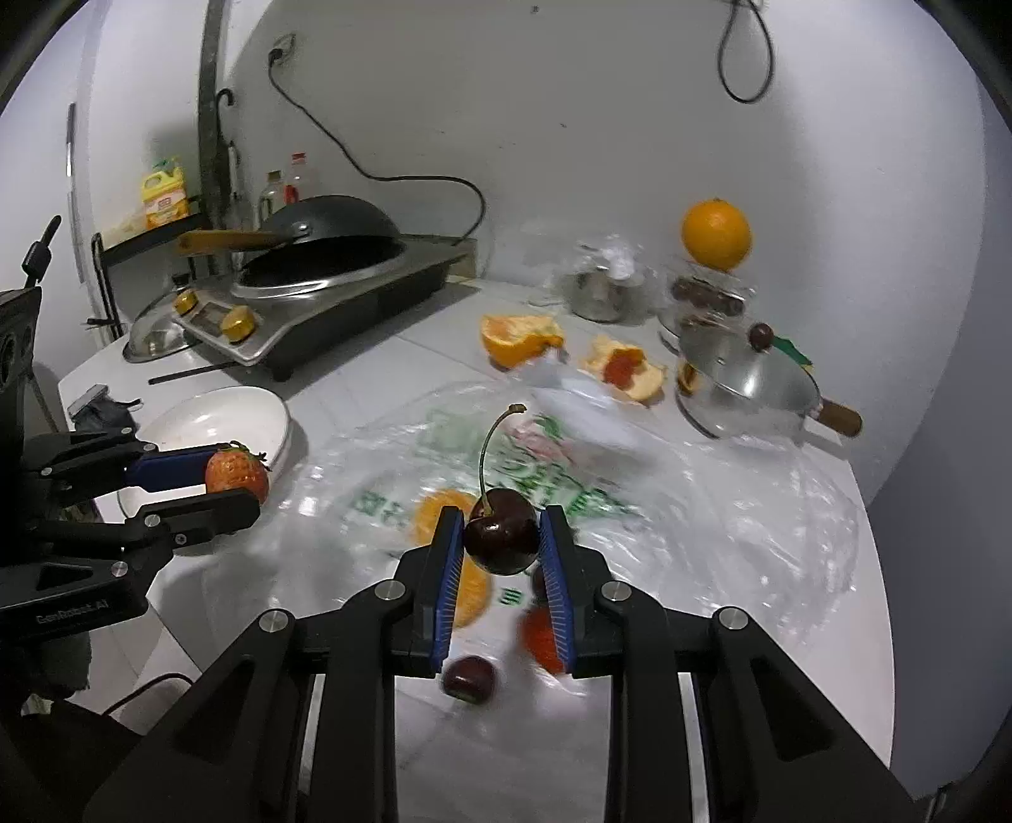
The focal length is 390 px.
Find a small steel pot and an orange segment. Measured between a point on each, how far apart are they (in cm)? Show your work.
Small steel pot: pixel (732, 387), depth ≈ 31.4 cm
Orange segment: pixel (511, 338), depth ≈ 40.0 cm
Gap across the image ≈ 20.9 cm
Depth gap = 40.0 - 31.4 = 8.6 cm
Straight-line distance = √(gap across the image² + depth gap²) = √(20.9² + 8.6²) = 22.6 cm
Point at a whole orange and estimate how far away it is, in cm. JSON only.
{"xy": [715, 230], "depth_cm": 37.6}
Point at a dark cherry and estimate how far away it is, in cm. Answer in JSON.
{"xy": [468, 678], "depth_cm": 15.6}
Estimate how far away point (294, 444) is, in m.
0.317
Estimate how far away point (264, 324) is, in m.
0.347
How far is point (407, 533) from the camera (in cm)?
25.0
